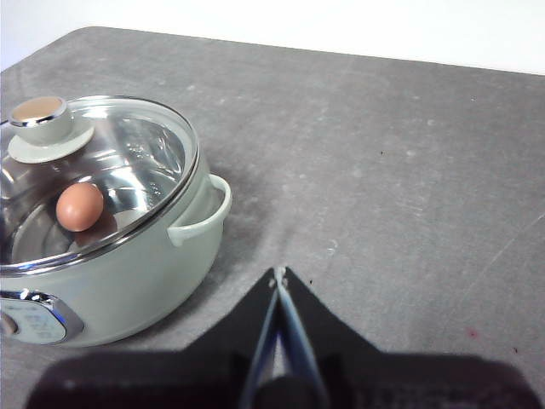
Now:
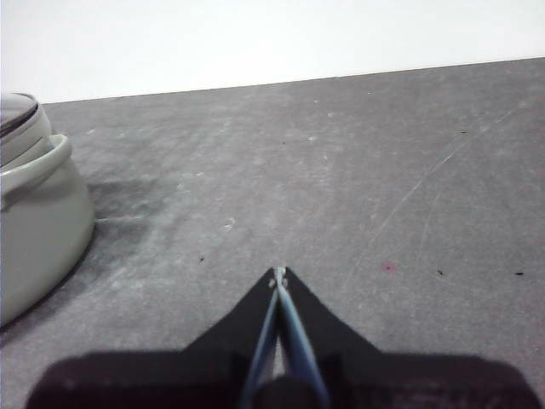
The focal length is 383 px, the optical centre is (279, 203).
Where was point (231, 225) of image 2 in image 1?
[334, 249]
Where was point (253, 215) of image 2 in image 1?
[354, 242]
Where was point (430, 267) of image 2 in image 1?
[508, 342]
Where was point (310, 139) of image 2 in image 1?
[408, 154]
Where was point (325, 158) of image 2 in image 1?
[423, 184]
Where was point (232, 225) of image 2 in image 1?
[335, 249]
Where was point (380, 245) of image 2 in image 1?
[467, 307]
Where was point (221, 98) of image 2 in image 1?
[317, 68]
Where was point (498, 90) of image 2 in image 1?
out of view
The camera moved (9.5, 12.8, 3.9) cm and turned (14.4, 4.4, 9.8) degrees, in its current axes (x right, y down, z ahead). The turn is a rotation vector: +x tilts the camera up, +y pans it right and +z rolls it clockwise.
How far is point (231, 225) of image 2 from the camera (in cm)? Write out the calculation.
Same point in image 1: (334, 249)
Lens distortion: small
Corrected for the turn = (334, 249) rotated by (-14.4, -4.4, -9.8) degrees = (323, 342)
Disparity in y = 342 − 225 = 117 px
Pixels from centre = 342 − 203 = 139 px
Depth = (focal length × move down − pixels from centre × move ahead) / disparity = (383 × 12.8 − 139 × 3.9) / 117 = (4902.4 − 542.1) / 117 = 4360.3 / 117 = 37.3 cm
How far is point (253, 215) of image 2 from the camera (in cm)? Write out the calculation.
Same point in image 1: (354, 242)
Lens distortion: small
Corrected for the turn = (354, 242) rotated by (-14.4, -4.4, -9.8) degrees = (341, 331)
Disparity in y = 331 − 215 = 116 px
Pixels from centre = 331 − 203 = 128 px
Depth = (focal length × move down − pixels from centre × move ahead) / disparity = (383 × 12.8 − 128 × 3.9) / 116 = (4902.4 − 499.2) / 116 = 4403.2 / 116 = 38.0 cm
